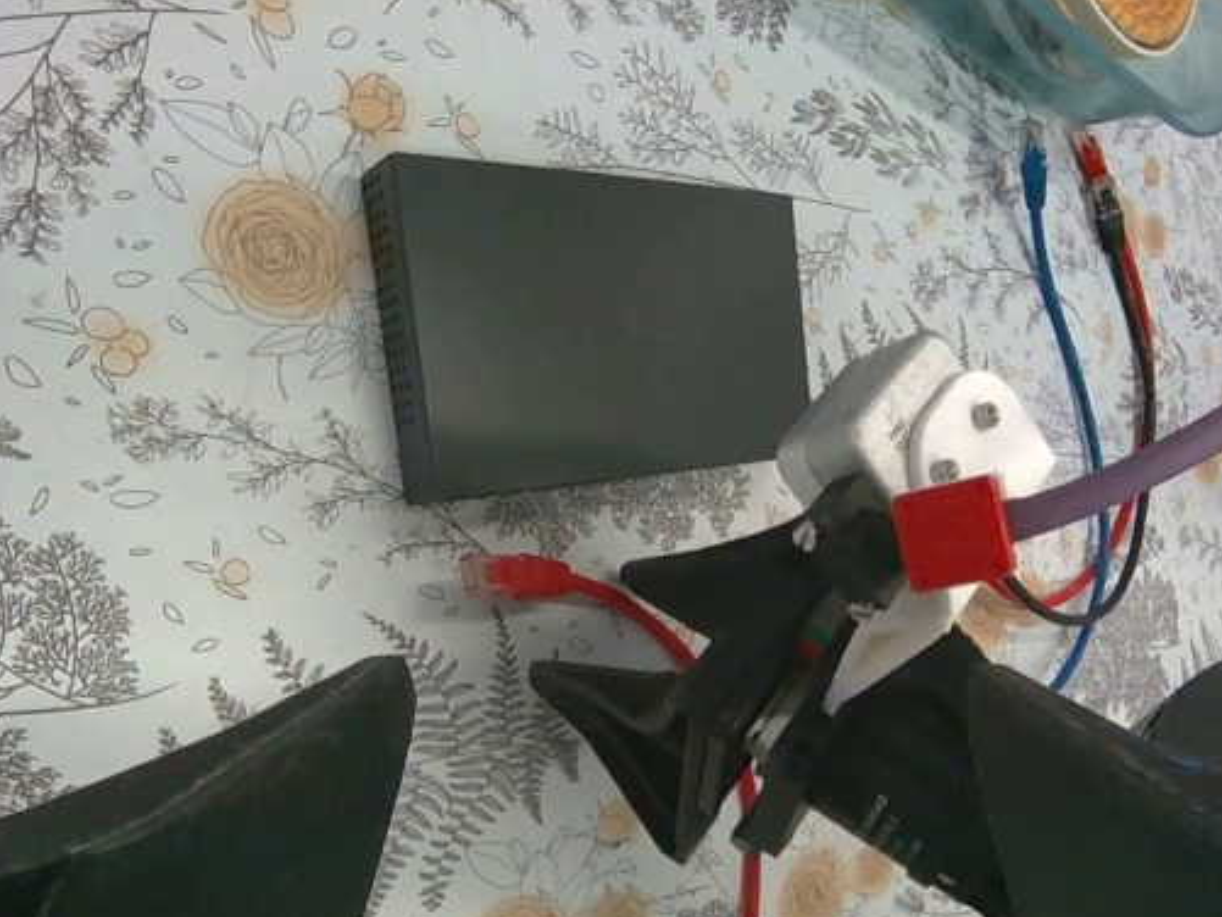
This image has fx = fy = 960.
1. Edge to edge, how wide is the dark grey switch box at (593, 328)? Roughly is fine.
10 centimetres
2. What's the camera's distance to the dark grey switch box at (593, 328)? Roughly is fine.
31 centimetres
